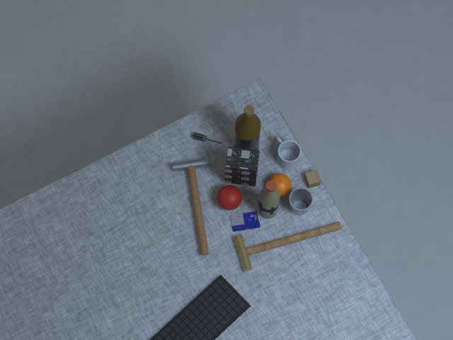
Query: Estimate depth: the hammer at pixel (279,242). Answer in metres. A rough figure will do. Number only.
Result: 3.8
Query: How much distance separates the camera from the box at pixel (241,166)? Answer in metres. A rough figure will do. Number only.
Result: 3.8
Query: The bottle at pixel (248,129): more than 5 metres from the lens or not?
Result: No
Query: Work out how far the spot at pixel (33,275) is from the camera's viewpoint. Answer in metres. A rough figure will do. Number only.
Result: 3.8
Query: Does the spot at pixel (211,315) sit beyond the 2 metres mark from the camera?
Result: Yes
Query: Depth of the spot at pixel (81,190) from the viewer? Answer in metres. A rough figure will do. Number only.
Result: 3.9
